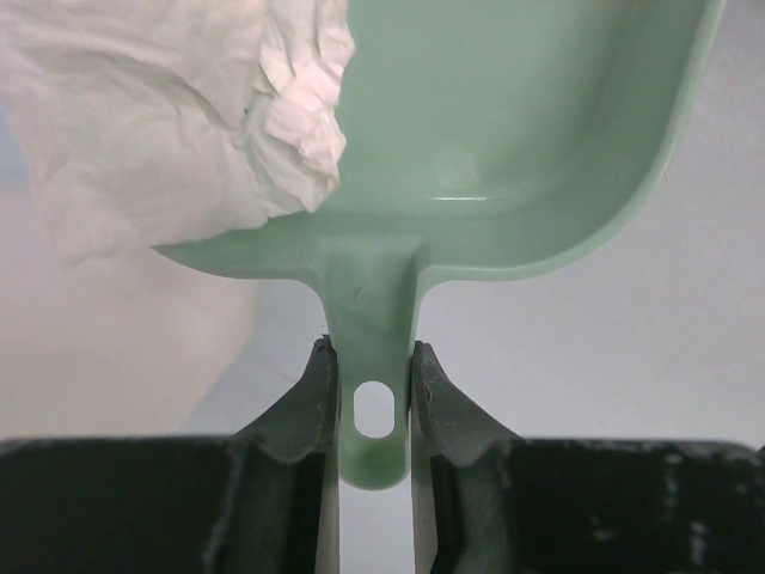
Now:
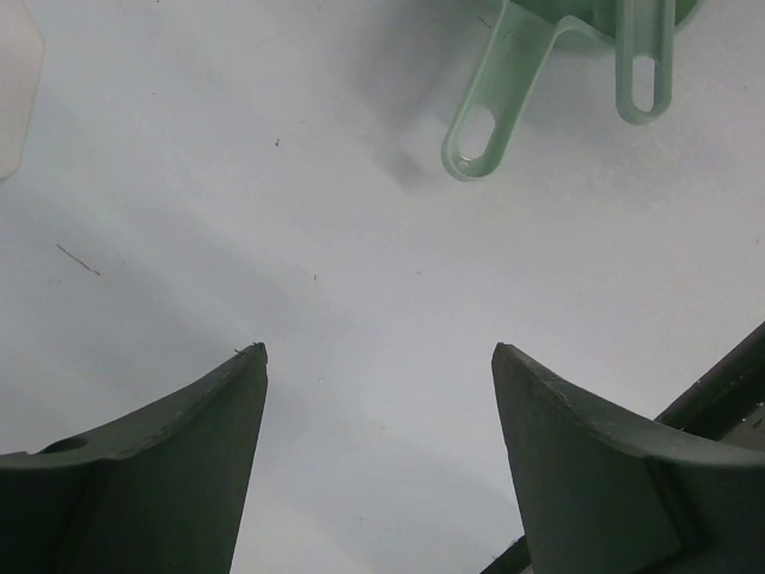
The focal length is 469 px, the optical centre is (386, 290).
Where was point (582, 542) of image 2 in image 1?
on the gripper
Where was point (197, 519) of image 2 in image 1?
on the gripper
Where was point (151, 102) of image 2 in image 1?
[309, 291]
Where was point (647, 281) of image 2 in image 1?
[707, 355]
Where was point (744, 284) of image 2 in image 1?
out of view
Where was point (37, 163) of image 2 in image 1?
[253, 337]
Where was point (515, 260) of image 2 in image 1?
[583, 353]
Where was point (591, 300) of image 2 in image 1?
[657, 375]
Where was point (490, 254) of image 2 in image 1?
[562, 352]
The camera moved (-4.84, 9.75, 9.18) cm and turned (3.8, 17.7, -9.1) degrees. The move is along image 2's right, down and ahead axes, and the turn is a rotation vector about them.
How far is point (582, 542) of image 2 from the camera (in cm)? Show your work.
In image 1: it moves with the camera, so can't triangulate
Depth by eye ≈ 8.6 cm
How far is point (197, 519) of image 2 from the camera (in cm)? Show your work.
In image 1: it moves with the camera, so can't triangulate
Depth by eye ≈ 9.7 cm
